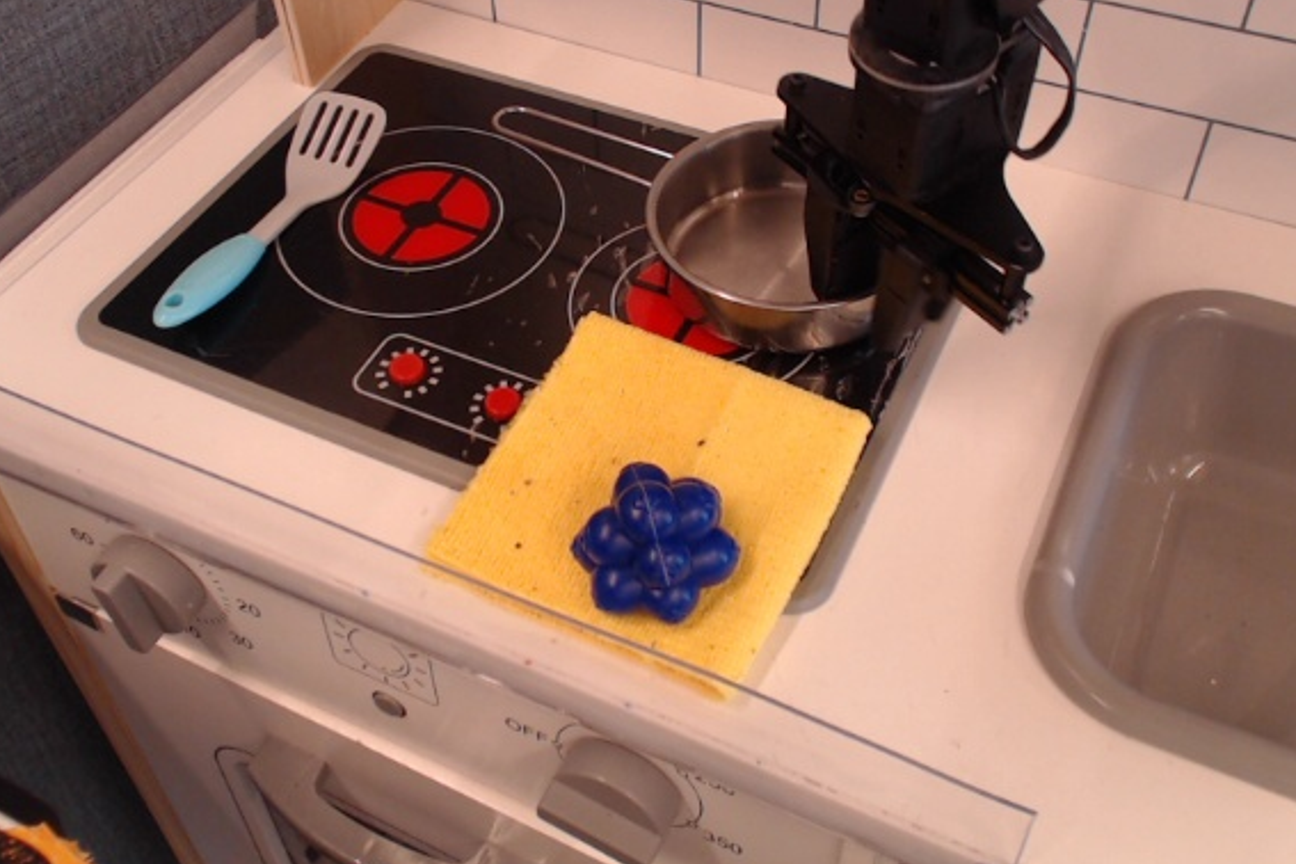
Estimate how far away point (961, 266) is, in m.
0.405
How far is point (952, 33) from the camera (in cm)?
35.4
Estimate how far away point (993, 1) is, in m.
0.347
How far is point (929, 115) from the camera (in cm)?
37.4
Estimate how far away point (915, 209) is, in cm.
39.7
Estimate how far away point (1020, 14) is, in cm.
36.0
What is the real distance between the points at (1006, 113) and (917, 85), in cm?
5.0
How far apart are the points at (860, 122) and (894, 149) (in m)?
0.014
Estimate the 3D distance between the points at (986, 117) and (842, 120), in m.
0.046
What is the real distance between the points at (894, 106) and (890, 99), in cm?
0.2
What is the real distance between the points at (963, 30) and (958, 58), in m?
0.009
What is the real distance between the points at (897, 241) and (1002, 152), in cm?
4.1
